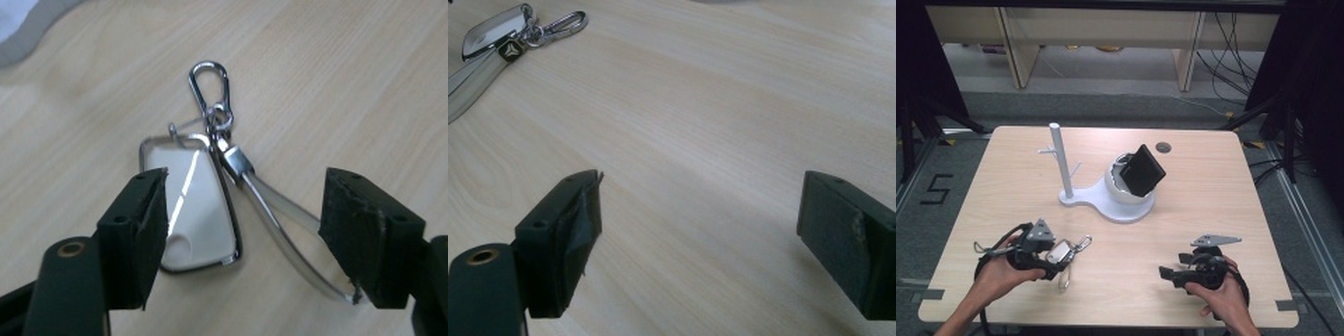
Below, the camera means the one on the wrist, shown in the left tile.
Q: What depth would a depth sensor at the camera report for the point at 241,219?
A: I'd say 0.151m.
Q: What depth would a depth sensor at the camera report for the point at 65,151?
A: I'd say 0.161m.
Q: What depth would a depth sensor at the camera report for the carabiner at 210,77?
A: I'd say 0.178m.
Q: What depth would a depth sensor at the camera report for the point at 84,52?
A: I'd say 0.183m.
